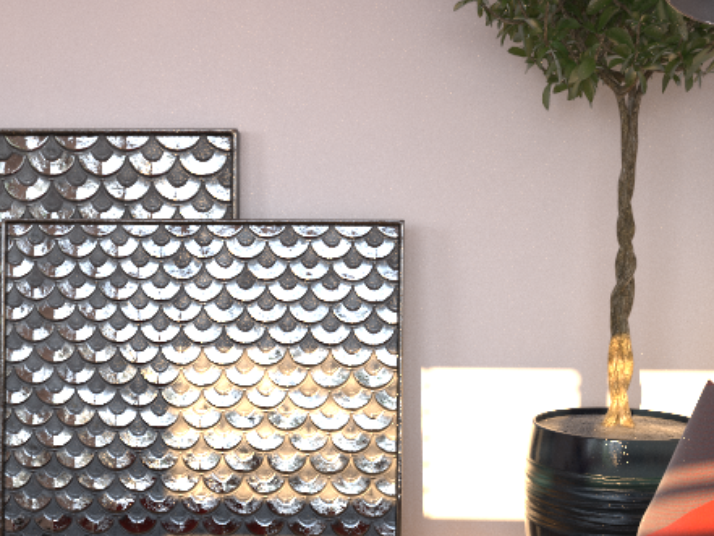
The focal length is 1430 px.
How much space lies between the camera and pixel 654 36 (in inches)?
125

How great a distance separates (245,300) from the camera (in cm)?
361

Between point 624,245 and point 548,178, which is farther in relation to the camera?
point 548,178

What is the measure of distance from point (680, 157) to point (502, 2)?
82cm

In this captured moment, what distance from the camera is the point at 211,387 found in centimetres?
361

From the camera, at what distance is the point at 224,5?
12.3 ft

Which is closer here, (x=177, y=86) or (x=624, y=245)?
(x=624, y=245)

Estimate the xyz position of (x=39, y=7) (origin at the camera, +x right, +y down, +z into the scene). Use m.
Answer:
(-0.83, -0.68, 3.73)

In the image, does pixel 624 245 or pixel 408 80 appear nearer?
pixel 624 245

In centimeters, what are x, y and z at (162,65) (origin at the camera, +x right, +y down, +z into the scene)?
(-51, -53, 375)

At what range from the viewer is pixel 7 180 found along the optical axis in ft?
12.1

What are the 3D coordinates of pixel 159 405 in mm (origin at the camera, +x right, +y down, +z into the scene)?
(-501, 349, 3603)

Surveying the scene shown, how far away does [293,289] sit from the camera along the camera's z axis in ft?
11.9

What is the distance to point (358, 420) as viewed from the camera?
142 inches

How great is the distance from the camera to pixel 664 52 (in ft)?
10.3

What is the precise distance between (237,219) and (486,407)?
33.0 inches

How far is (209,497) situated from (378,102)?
111 centimetres

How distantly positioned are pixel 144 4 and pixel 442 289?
1.08 metres

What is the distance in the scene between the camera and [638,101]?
3379 millimetres

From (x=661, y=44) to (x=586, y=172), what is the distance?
0.70 m

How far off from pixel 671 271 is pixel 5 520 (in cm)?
183
